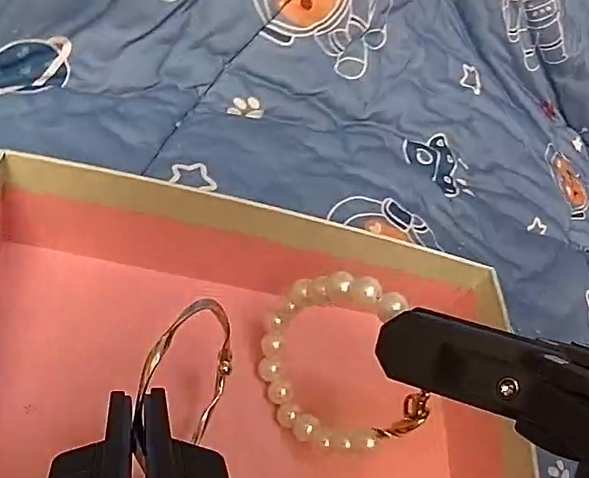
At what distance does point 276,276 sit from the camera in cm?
21.1

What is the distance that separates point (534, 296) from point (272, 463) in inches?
8.34

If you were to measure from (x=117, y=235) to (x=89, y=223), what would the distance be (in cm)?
1.2

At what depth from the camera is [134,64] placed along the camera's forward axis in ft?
0.855

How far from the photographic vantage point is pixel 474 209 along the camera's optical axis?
33.2 centimetres

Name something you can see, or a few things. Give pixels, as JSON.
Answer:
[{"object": "thin gold-toned wire bangle", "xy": [205, 303]}]

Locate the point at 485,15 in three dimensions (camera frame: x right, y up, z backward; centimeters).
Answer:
(15.8, 16.9, -37.2)

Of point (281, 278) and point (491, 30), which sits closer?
point (281, 278)

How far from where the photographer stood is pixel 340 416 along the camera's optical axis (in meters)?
0.199

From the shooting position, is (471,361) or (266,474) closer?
(471,361)

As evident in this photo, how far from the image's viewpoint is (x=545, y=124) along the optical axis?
43.7cm

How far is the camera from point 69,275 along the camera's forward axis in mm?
184

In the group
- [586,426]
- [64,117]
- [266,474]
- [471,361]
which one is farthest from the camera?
[64,117]

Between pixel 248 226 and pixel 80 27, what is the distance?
146mm

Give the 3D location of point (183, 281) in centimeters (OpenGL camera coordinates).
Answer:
(-4.3, -1.6, -20.5)

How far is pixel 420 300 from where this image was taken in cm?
23.1

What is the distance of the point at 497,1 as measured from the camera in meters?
0.367

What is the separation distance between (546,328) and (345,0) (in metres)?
0.226
